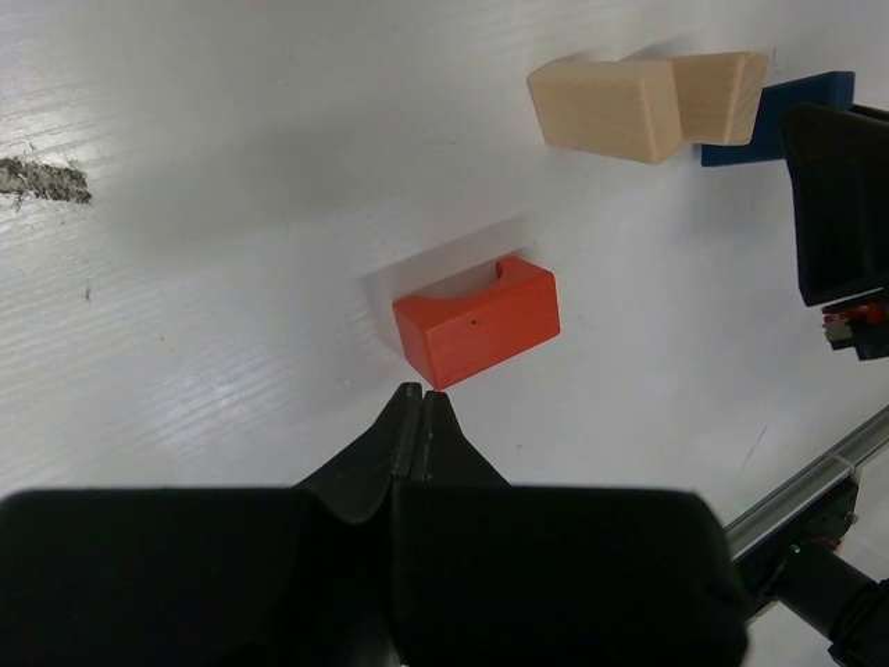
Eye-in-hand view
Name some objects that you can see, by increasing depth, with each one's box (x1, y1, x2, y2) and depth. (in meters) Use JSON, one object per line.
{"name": "wooden block", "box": [528, 61, 683, 164], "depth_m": 0.177}
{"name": "wooden block", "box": [670, 51, 770, 146], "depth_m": 0.191}
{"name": "red arch block", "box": [393, 257, 560, 390], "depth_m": 0.204}

